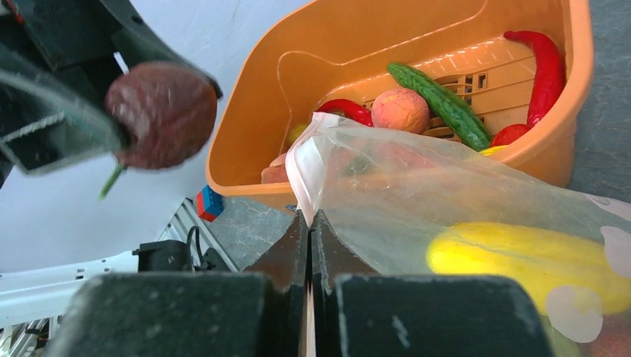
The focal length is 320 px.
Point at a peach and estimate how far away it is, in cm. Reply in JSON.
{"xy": [400, 111], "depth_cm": 36.2}
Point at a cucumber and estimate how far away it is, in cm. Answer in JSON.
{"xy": [440, 104], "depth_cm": 35.8}
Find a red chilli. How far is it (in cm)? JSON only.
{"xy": [547, 62], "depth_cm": 31.0}
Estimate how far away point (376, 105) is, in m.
0.375
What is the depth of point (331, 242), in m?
0.102
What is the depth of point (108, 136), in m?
0.150
